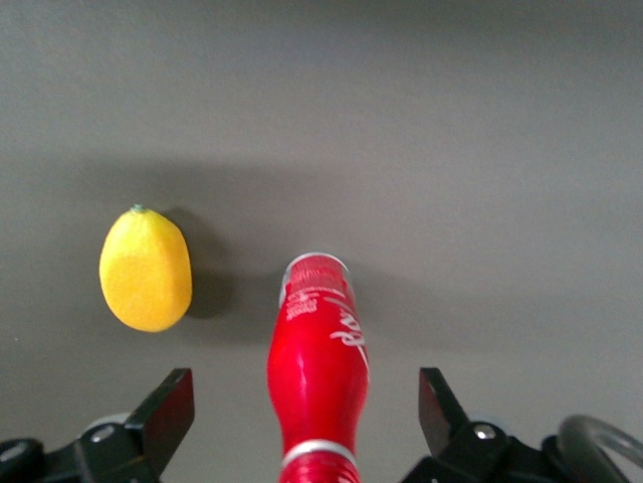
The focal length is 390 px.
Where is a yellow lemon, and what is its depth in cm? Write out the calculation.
Pixel: (144, 267)
Edge pixels: (145, 208), (145, 330)
Apparent size = 330 - 208 = 122 px
Actual size ≈ 7.5 cm
Depth = focal length * actual size / apparent size = 390 * 7.5 / 122 = 24.0 cm
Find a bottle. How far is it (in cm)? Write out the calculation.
Pixel: (317, 359)
Edge pixels: (267, 367), (368, 367)
Apparent size = 368 - 267 = 101 px
Actual size ≈ 4.4 cm
Depth = focal length * actual size / apparent size = 390 * 4.4 / 101 = 17.0 cm
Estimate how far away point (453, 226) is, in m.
0.272
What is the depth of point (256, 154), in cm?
25.0
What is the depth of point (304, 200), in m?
0.260
